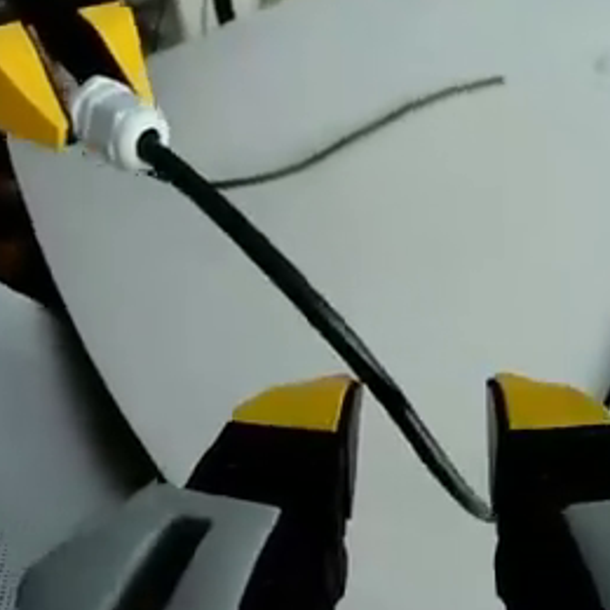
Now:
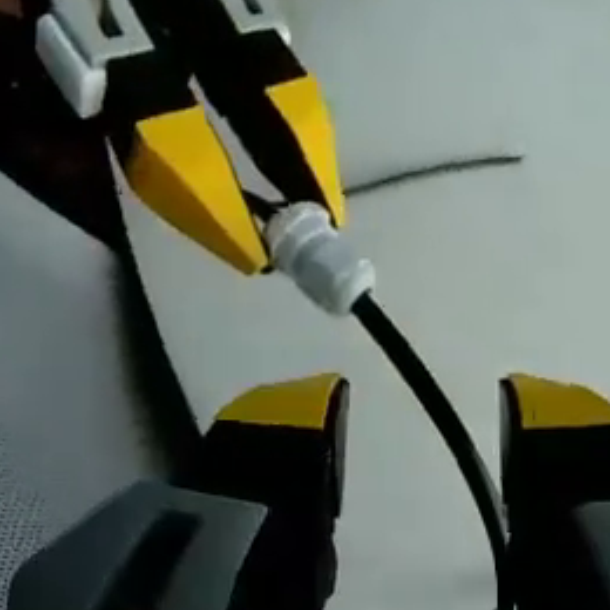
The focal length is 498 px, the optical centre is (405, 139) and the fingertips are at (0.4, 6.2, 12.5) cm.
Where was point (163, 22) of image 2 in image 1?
out of view
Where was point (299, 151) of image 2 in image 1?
[104, 47]
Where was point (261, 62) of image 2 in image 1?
out of view
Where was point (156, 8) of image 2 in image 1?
out of view
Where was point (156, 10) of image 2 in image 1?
out of view
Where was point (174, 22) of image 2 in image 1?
out of view
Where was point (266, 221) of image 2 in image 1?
[69, 96]
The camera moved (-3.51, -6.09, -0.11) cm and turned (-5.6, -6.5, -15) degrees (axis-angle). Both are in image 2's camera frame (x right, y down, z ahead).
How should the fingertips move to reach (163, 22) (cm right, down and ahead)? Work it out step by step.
In image 1: out of view, so can't triangulate
Depth by eye: about 16.0 cm
Right of the camera: about -8.7 cm
Down from the camera: about -4.2 cm
From the fingertips = (right, down, depth) - fingertips = (-8.7, -4.2, 16.0) - (0.4, 6.2, 12.5) = (-9.1, -10.4, 3.5) cm
Between the fingers? no
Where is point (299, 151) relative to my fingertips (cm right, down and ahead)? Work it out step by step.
In image 1: (104, 47)
Lens distortion: too large to triangulate
Depth by eye: about 14.1 cm
Right of the camera = (x - centre x) * depth / focal length = (299 - 405) * 14.1 / 498 = -3.0 cm
Down from the camera = (y - centre y) * depth / focal length = (151 - 139) * 14.1 / 498 = 0.3 cm
From the fingertips = (right, down, depth) - fingertips = (-3.0, 0.3, 14.1) - (0.4, 6.2, 12.5) = (-3.4, -5.9, 1.6) cm
Between the fingers? no
